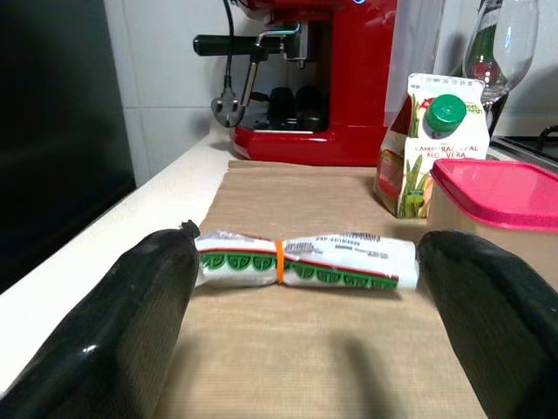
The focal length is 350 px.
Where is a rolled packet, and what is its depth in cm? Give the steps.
Location: (300, 261)
Endpoints: (307, 237), (307, 286)
Span in the image = 286 - 237 = 49 px
Actual span ≈ 2.5 cm
Depth = focal length * actual span / span in the image = 350 * 2.5 / 49 = 17.9 cm
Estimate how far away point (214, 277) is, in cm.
17.5
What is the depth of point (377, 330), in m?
0.17
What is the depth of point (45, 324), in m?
0.18
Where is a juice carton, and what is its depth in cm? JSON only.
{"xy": [421, 145], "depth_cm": 26.8}
